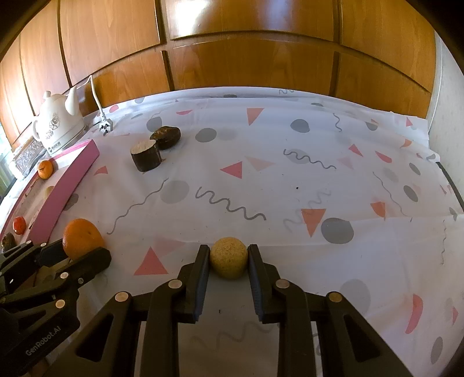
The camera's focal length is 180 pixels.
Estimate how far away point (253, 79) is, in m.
0.33
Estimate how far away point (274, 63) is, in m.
0.29
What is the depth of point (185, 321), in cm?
6.3
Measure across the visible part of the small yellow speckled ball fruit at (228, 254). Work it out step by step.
Physical span: about 2.7 cm
Endpoints: (225, 278), (231, 237)
Span in pixels = sqrt((231 - 225)^2 + (278 - 237)^2) = 41 px
